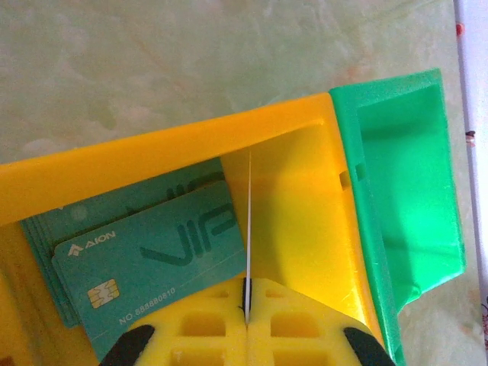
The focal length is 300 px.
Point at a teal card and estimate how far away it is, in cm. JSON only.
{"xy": [136, 264], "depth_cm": 13.2}
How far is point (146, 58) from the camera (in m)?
0.15
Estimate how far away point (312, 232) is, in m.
0.13
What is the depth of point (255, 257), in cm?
16.6
